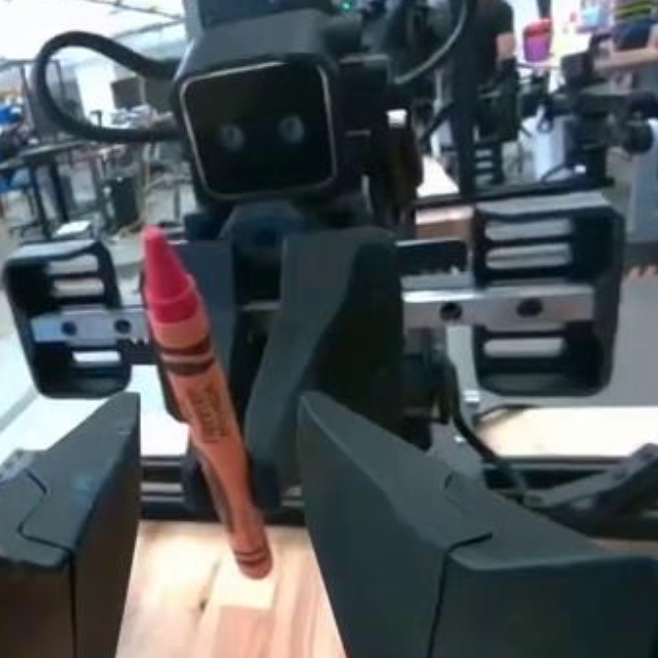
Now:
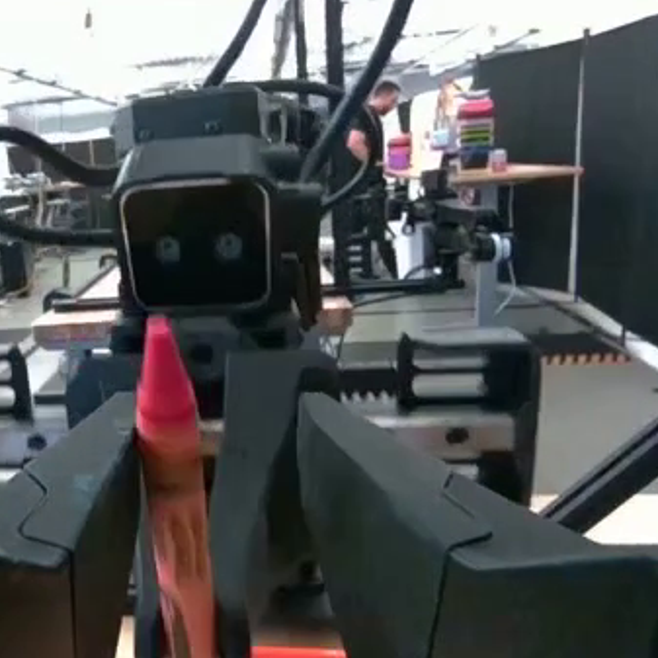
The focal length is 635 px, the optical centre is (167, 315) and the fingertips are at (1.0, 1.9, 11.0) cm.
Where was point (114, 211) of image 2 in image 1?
[175, 103]
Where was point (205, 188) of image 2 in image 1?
[263, 71]
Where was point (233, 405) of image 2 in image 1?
[289, 286]
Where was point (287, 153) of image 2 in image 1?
[349, 24]
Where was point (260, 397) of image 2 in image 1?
[316, 276]
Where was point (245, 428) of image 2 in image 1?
[298, 307]
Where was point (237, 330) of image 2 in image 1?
[300, 213]
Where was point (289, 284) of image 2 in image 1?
[360, 162]
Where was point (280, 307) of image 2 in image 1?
[348, 187]
